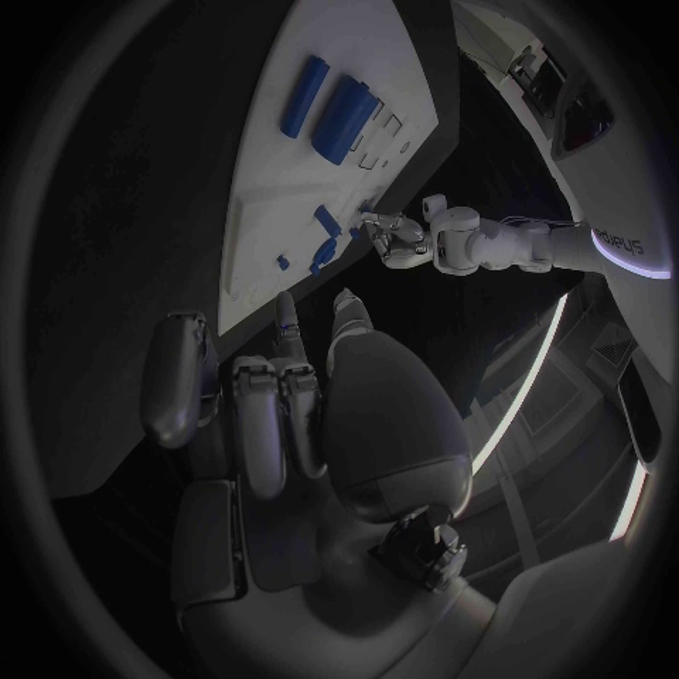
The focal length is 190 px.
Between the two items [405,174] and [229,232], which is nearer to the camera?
[229,232]

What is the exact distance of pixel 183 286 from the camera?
0.505 ft

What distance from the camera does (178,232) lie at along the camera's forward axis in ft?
0.368

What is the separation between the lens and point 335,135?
122 mm

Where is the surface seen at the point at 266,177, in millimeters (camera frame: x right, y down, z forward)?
(-61, -115, 139)

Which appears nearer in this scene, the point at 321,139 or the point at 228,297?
the point at 321,139

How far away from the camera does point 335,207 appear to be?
11.05 inches

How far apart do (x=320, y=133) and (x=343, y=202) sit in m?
0.167

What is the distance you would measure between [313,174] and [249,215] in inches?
3.47

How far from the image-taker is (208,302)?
211mm

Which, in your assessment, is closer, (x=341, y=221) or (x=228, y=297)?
(x=228, y=297)

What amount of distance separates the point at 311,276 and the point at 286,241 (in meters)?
0.272

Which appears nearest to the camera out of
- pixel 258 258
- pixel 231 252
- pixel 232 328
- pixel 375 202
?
pixel 231 252

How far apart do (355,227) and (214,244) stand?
0.360 meters

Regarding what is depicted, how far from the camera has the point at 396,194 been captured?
479mm

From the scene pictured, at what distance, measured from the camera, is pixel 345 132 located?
12.1cm

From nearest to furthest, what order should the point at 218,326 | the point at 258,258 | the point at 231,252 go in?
the point at 231,252
the point at 258,258
the point at 218,326

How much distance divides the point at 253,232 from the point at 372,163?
171mm

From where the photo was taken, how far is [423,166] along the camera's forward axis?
434 millimetres

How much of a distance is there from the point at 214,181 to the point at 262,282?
176 millimetres

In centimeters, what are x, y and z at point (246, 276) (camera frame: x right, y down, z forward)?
(-10.6, -6.1, 20.9)

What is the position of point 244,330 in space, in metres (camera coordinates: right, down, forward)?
(-0.198, -0.016, 0.386)

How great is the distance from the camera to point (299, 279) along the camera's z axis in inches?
16.59
